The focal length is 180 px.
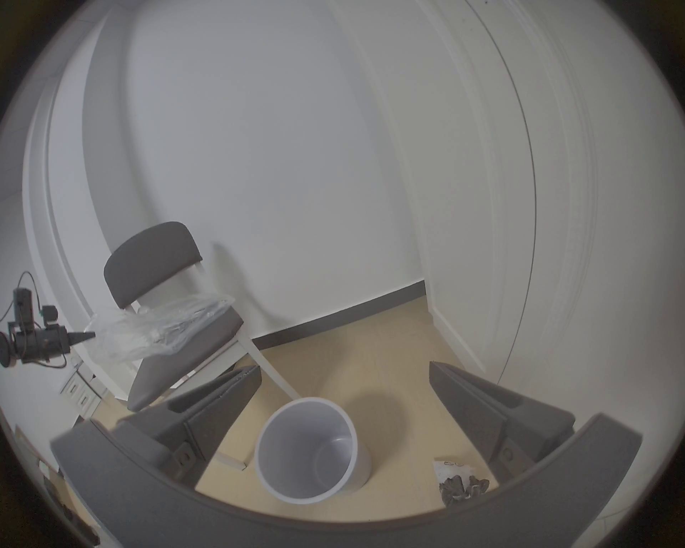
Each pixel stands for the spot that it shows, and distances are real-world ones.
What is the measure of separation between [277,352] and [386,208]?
0.885 m

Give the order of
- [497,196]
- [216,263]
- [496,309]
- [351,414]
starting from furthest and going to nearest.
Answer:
[216,263], [351,414], [496,309], [497,196]

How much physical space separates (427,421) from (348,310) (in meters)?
0.584

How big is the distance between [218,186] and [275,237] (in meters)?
0.327

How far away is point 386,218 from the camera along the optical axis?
74.0cm

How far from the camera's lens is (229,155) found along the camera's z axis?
1.880 ft

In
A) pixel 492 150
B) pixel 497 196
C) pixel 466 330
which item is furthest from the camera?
pixel 466 330

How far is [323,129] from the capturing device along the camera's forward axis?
577 mm

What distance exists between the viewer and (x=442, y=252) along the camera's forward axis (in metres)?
0.428

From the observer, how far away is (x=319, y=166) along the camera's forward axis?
2.085ft

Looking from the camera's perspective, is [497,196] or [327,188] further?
[327,188]

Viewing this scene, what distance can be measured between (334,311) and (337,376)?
0.316m

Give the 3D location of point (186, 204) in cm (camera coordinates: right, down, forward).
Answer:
(-67.9, -30.2, 62.2)

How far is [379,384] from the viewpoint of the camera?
1.909 feet

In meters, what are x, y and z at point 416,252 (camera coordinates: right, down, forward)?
(0.340, -0.103, 0.812)

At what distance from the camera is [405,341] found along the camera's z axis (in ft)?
2.328

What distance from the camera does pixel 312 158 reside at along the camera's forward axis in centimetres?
61.9

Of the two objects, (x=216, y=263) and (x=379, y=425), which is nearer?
(x=379, y=425)

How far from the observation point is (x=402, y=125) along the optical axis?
0.342m

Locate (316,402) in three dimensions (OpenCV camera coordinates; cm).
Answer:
(-6.0, 29.0, 36.4)

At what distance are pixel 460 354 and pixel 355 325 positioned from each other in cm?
50.9

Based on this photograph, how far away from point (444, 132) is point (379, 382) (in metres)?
0.715

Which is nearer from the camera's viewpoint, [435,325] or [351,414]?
[351,414]
